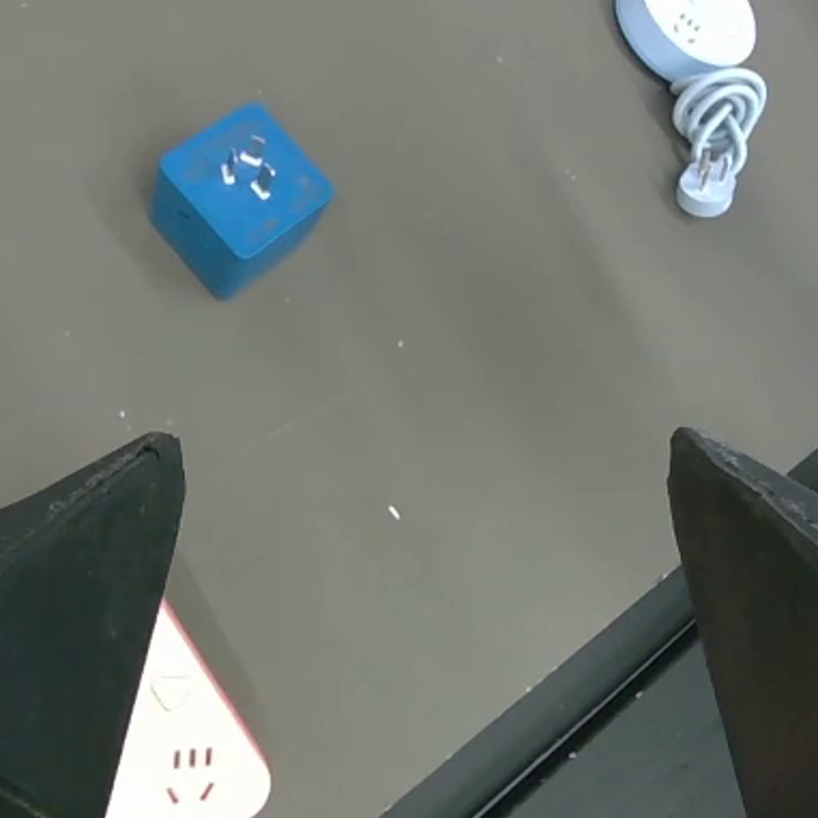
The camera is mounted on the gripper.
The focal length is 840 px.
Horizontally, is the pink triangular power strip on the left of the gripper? Yep.
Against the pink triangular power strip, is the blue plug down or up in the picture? Up.
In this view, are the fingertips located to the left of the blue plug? Nope.
